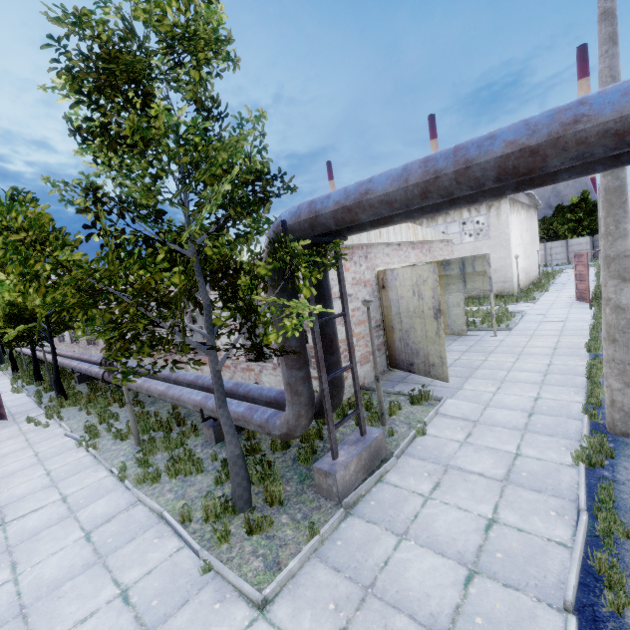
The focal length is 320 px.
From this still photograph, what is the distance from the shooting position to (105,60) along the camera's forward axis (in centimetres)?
437

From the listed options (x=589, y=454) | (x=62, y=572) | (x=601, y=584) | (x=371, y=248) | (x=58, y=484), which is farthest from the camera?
(x=371, y=248)

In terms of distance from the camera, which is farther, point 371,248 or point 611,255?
point 371,248

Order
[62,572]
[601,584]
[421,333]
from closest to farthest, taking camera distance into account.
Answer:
[601,584]
[62,572]
[421,333]

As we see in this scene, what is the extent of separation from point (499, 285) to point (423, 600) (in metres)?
26.9

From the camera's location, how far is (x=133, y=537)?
227 inches

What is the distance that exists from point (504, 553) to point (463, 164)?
509 cm

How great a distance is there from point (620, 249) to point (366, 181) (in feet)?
17.4

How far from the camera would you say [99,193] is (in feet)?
18.5

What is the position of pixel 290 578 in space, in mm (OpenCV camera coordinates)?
(-339, 3711, 4483)

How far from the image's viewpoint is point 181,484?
23.4 feet

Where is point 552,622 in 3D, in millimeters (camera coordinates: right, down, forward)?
(2617, 3378, 3494)

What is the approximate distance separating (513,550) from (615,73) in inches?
317

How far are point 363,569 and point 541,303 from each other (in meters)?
22.8

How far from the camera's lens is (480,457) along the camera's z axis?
21.1ft

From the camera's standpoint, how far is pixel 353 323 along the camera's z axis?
10998 mm

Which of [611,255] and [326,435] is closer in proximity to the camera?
[611,255]

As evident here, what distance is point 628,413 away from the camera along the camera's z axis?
6312 millimetres

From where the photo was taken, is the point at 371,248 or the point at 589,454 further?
the point at 371,248

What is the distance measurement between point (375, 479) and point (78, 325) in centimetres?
579

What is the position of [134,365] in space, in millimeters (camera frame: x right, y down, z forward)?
(-8686, 2414, 15347)

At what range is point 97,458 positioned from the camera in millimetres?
8988

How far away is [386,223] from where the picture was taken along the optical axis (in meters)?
5.53
